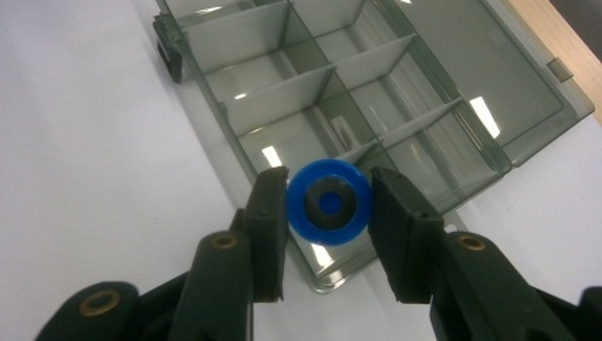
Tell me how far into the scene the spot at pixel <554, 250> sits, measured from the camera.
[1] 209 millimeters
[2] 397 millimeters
[1] 209 millimeters
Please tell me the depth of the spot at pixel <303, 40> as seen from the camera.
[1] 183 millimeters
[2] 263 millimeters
[1] 183 millimeters
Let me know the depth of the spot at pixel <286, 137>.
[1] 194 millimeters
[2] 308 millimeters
[1] 194 millimeters
